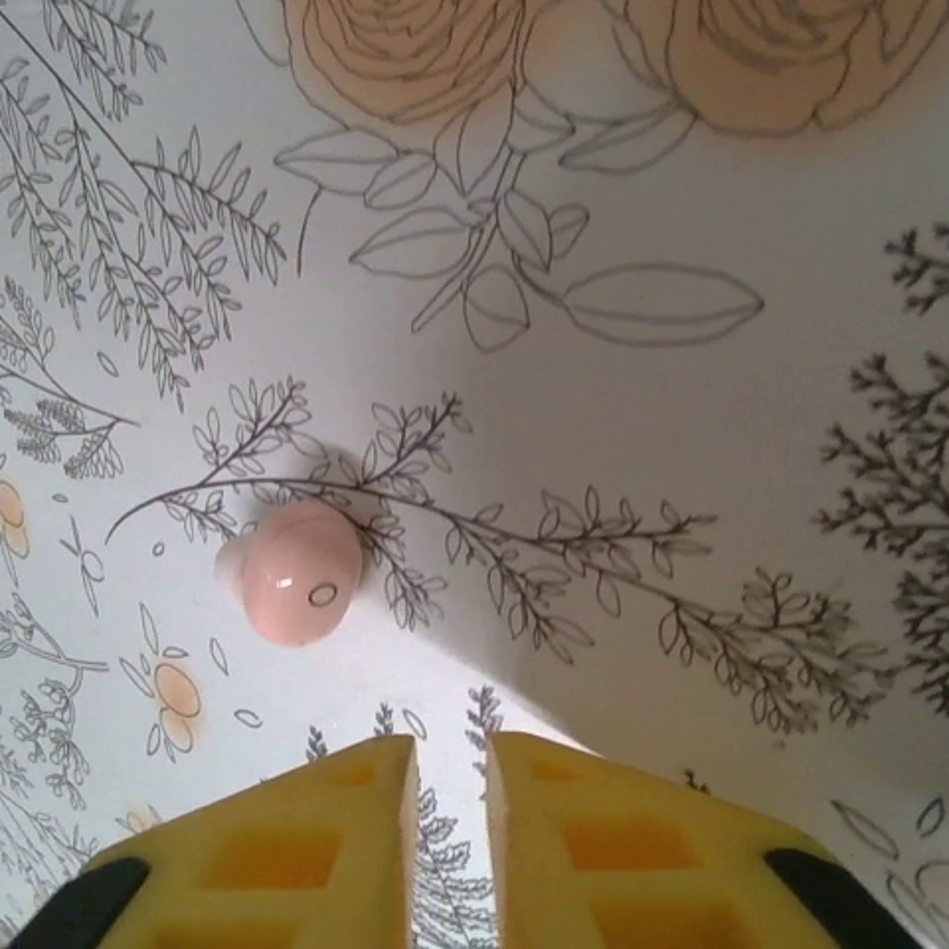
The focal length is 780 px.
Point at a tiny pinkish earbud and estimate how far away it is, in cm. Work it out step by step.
Location: (293, 574)
Opposite edges: (246, 611), (356, 534)
Size in the image = sqrt((356 - 246)^2 + (611 - 534)^2) = 134 px
Physical size ≈ 2.0 cm
Depth = focal length * physical size / size in the image = 780 * 2.0 / 134 = 11.6 cm
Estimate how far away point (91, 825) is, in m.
0.186
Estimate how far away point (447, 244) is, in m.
0.092
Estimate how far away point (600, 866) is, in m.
0.073
